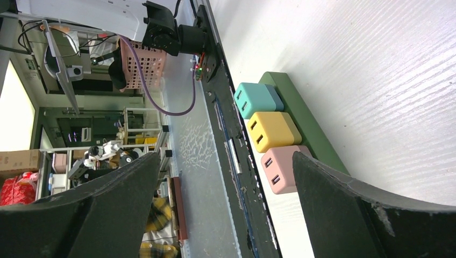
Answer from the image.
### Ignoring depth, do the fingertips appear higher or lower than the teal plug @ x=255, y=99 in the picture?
lower

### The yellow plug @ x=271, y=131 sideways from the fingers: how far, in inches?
right: 1.8

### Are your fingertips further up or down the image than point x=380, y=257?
up

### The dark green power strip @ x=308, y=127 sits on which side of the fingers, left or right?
right

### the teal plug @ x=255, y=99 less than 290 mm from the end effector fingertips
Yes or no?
yes

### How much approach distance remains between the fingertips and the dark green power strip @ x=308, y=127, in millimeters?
81

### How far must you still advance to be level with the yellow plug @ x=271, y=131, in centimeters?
6.2

